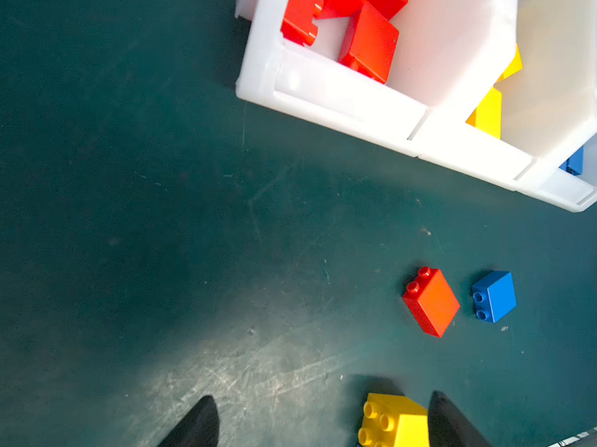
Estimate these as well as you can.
If the photo is trimmed a little at a time from the bottom, which of the small red lego near (429, 297) or the yellow brick near (395, 424) gets cut off first?
the yellow brick
A vertical partition drawn in the image halfway between the yellow brick near (395, 424) and the blue brick near (493, 292) splits the picture in two. Which part holds the yellow brick near (395, 424): right or left?
left
Imagine wiping the image blank with a sideways stroke beginning at the left border. Does the blue brick near (493, 292) vanish ahead of the centre point?
no
